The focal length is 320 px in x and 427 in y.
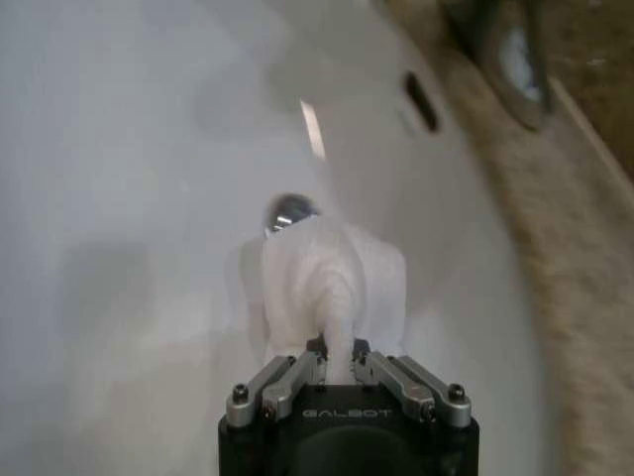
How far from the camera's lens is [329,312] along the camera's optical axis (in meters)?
0.187

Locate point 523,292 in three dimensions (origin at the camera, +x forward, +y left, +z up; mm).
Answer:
(203, -130, -24)

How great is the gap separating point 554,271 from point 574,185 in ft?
0.206

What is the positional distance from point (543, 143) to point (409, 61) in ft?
0.364

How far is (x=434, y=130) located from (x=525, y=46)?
0.072 meters

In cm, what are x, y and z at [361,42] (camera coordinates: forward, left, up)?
(28.2, -3.6, 13.2)

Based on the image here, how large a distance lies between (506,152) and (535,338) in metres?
0.097

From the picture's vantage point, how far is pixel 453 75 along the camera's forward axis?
0.248m

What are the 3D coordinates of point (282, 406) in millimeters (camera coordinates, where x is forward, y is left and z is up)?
(123, 15, -48)

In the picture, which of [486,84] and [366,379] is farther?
[486,84]

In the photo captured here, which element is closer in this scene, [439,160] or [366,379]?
[366,379]

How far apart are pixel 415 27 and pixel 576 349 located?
8.03 inches

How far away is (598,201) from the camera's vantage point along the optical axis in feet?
0.736

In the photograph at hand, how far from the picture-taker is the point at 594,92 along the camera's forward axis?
25.2 centimetres

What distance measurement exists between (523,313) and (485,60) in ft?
0.463

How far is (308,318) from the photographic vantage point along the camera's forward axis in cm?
20.1

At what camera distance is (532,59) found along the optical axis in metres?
0.226

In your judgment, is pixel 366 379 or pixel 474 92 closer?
pixel 366 379

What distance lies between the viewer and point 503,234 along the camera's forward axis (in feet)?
0.710

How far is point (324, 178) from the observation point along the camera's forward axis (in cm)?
30.9

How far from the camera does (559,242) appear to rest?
202 millimetres
